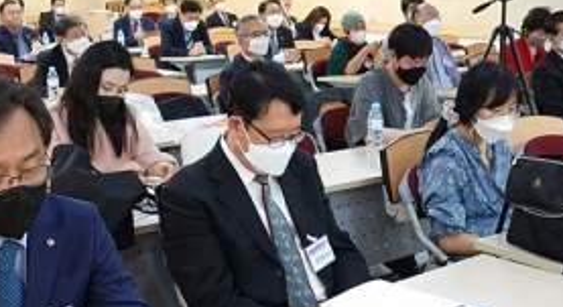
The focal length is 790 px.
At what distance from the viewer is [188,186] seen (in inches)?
88.6

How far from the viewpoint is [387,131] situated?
4.17 m

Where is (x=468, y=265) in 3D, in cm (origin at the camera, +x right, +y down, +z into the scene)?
(56, 33, 234)

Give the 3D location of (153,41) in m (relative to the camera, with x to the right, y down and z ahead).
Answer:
(-1.77, -1.54, 10.93)

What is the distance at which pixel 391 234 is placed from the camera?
362 cm

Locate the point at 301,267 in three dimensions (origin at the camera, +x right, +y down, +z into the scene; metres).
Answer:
(0.06, 0.34, 2.35)

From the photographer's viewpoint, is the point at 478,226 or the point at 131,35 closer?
the point at 478,226

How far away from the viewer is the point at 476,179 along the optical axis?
2.91 metres

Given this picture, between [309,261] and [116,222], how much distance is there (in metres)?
0.75

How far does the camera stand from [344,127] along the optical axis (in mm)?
4531

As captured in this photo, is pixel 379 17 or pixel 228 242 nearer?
pixel 228 242

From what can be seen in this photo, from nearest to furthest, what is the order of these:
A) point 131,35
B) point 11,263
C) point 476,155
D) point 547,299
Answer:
point 11,263
point 547,299
point 476,155
point 131,35

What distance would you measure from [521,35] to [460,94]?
4777 mm

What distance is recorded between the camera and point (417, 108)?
448cm

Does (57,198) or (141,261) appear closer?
(57,198)

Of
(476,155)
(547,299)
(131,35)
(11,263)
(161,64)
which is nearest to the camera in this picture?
(11,263)

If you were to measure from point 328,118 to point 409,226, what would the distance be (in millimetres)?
1059

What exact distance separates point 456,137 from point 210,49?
24.2 ft

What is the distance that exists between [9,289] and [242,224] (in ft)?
2.68

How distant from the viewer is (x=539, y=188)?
2.29 m

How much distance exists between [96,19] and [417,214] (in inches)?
485

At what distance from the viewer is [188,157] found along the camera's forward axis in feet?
12.0

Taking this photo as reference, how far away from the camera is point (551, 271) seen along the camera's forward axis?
7.42ft
